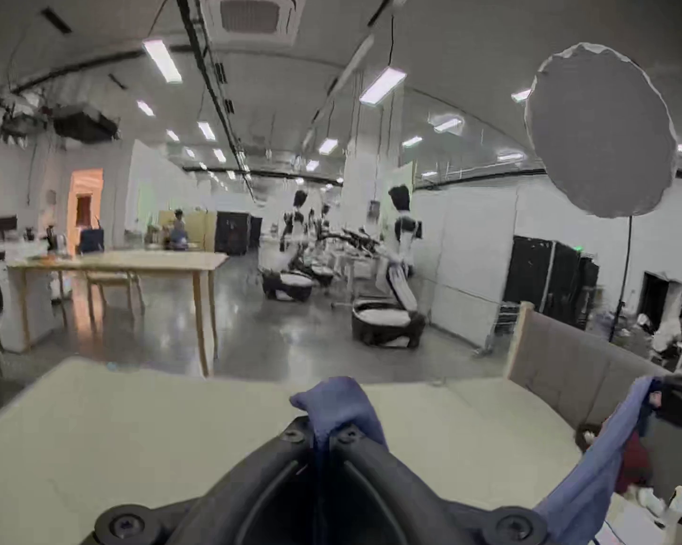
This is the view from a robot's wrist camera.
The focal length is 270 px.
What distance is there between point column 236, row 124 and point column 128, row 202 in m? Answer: 4.71 meters
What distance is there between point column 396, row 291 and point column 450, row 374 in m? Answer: 0.92 meters
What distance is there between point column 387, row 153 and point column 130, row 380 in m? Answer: 6.18 meters
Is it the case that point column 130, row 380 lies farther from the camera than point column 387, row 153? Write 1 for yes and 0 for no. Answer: 0
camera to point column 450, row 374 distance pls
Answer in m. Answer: 2.07 meters
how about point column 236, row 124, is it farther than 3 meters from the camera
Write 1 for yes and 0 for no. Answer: 1
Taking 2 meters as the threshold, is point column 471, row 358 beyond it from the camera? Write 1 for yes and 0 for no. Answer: 1
